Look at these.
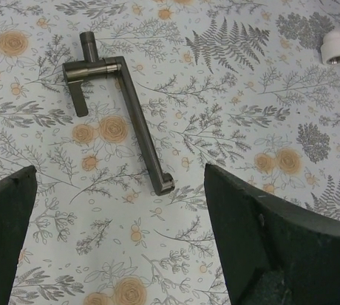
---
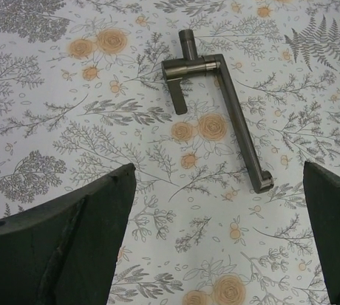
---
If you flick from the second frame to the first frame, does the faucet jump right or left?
Left
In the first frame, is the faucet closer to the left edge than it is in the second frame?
Yes
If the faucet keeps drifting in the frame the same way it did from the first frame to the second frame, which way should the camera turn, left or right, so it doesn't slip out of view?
Right
